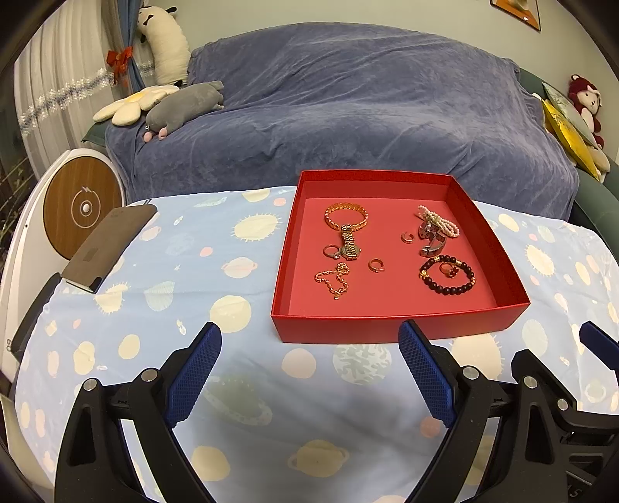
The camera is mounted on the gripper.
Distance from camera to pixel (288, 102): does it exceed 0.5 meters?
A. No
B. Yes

B

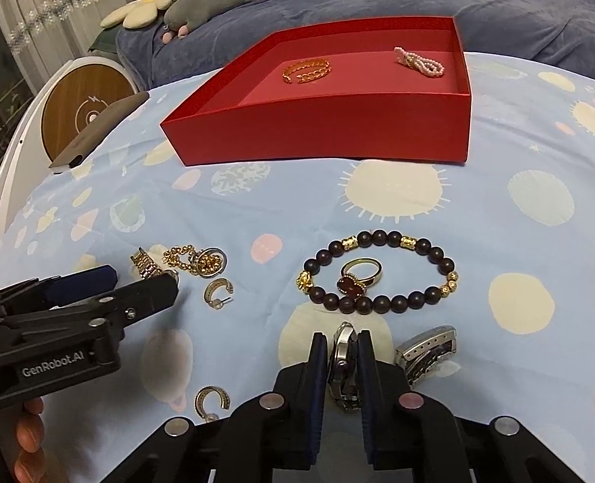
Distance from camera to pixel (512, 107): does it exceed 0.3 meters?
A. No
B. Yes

A

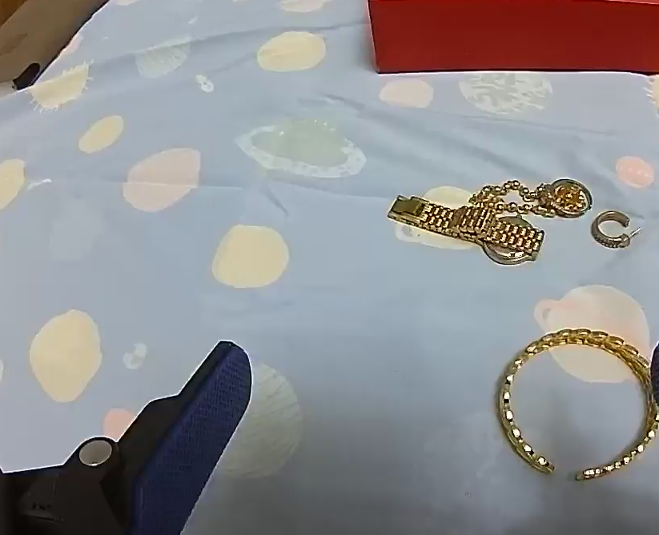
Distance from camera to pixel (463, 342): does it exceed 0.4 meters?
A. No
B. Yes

A

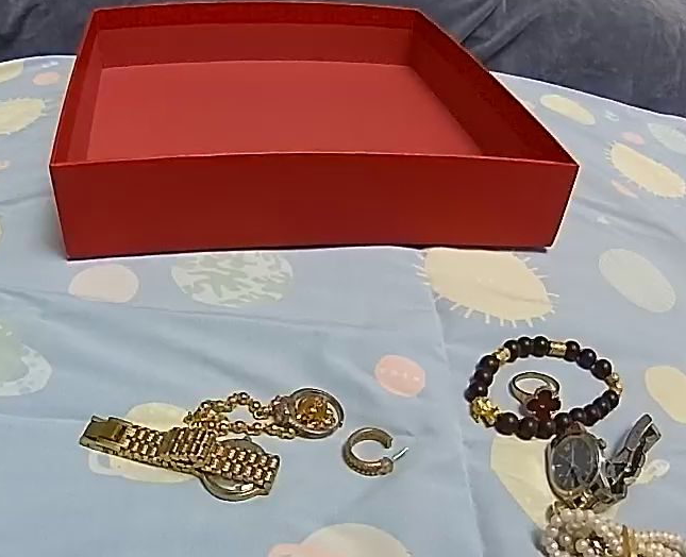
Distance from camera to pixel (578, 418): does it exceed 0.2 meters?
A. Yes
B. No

A

